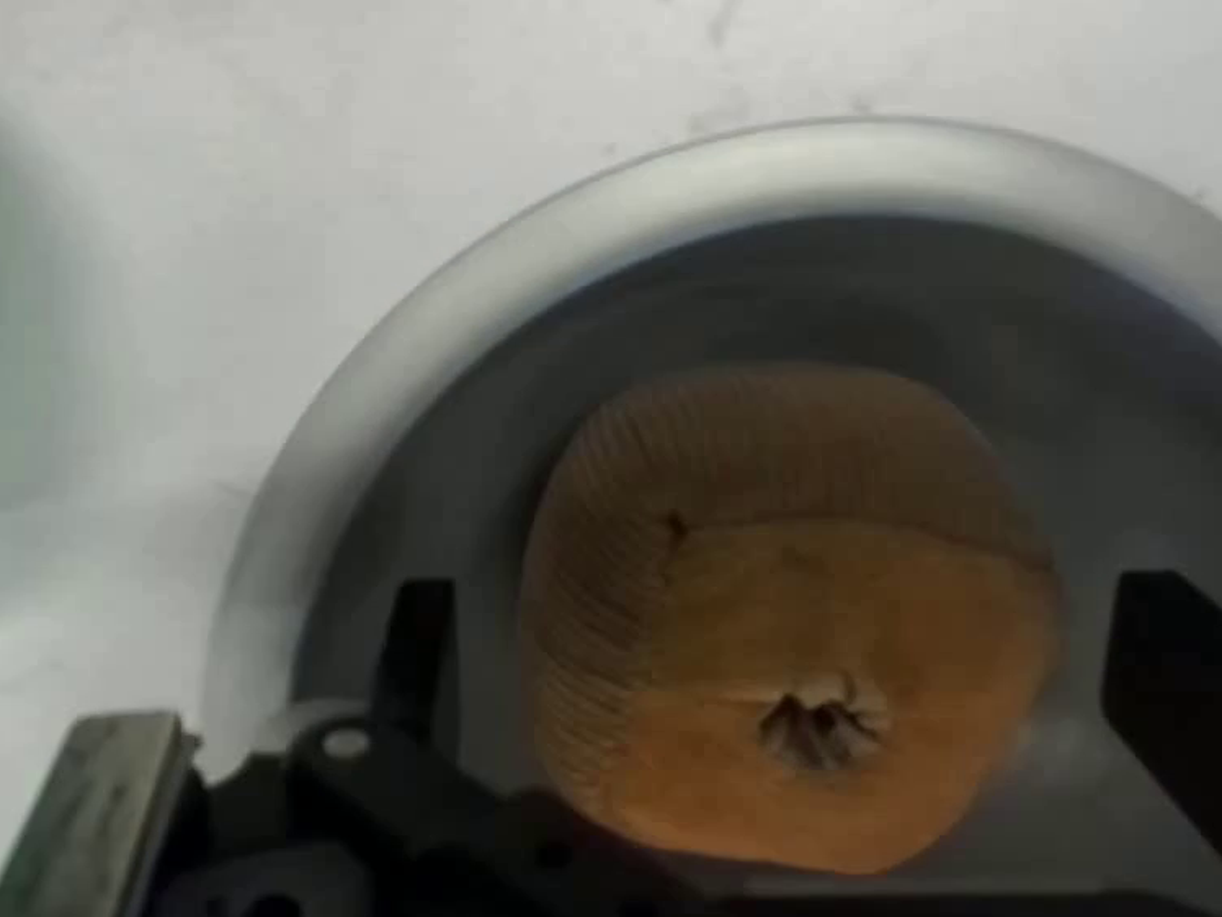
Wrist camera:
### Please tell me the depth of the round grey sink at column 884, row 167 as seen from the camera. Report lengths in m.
I'd estimate 0.138m.

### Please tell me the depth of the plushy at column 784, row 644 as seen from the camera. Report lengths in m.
I'd estimate 0.138m.

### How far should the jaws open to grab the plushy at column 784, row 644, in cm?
I'd say 6.4cm.

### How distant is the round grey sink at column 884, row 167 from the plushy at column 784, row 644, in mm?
About 56mm.

